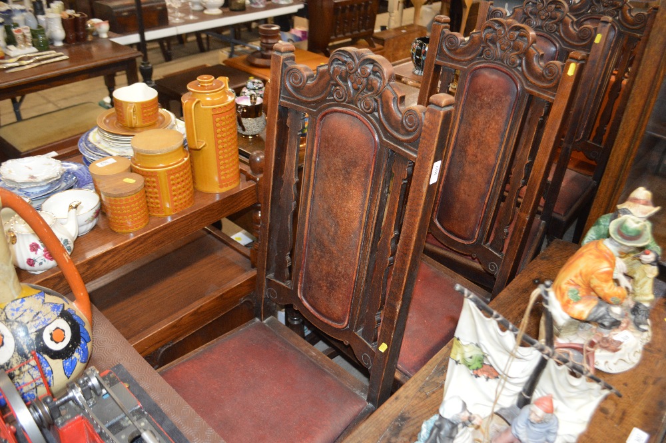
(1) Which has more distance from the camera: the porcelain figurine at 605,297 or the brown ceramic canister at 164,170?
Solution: the brown ceramic canister
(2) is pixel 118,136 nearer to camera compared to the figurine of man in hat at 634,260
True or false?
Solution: false
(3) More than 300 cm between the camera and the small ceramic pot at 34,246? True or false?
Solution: false
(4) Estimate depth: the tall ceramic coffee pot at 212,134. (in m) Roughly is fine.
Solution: 1.33 m
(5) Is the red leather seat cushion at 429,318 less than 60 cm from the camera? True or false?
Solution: false
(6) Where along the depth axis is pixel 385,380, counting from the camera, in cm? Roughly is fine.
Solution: 117 cm
